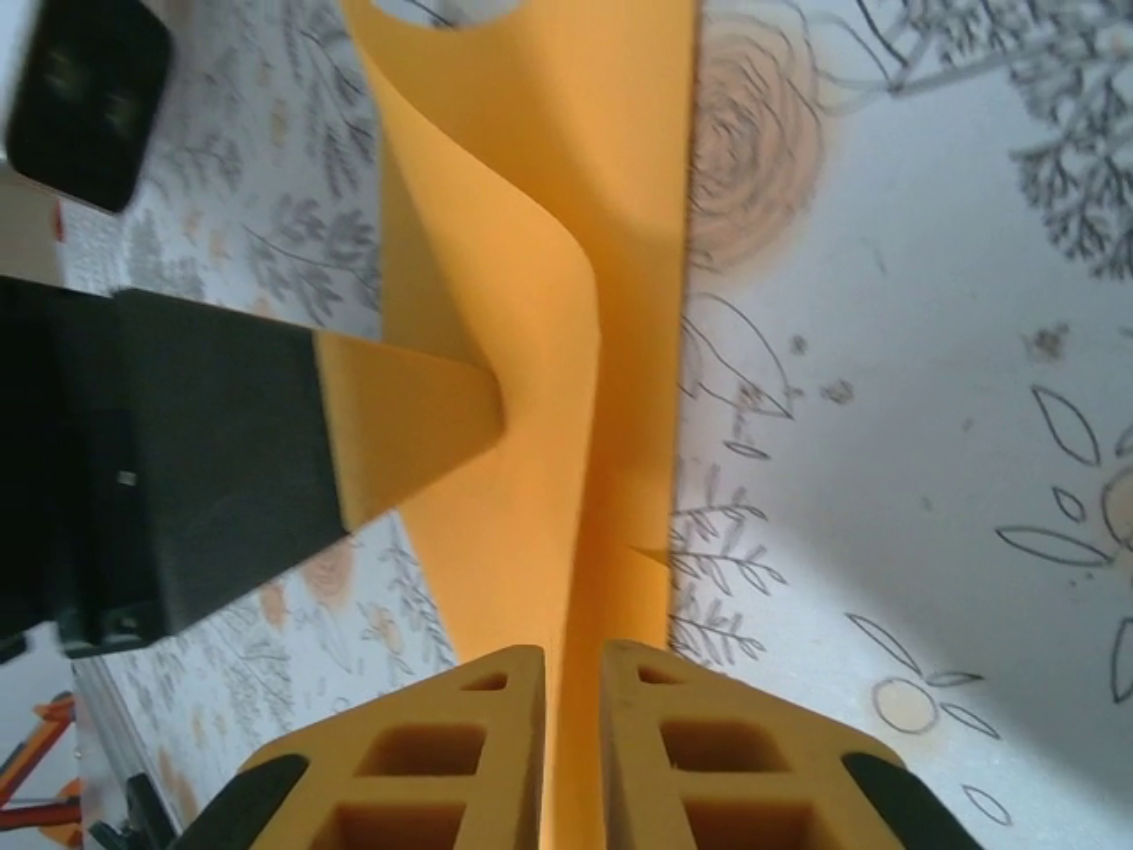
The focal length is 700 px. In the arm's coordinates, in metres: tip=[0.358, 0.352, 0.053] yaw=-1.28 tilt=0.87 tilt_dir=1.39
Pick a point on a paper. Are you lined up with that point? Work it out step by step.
Paper: at (537, 213)
Going straight down, the gripper lands at: (724, 609)
Gap right in the image: about -0.037 m
Gap up in the image: about 0.069 m
Image right, in the arm's axes = (cos(yaw), sin(yaw)) = (cos(-1.28), sin(-1.28)) = (0.287, -0.958)
Image up, in the arm's axes = (-sin(yaw), cos(yaw)) = (0.958, 0.287)
Move = gap right * image right + gap up * image up = -0.037 * (0.287, -0.958) + 0.069 * (0.958, 0.287) = (0.055, 0.055) m
Goal = tip + move = (0.358, 0.352) + (0.055, 0.055) = (0.413, 0.407) m
Distance to move = sqrt(0.055^2 + 0.055^2) = 0.078 m
Lined up (within 0.02 m)? 0.078 >= 0.02, so no
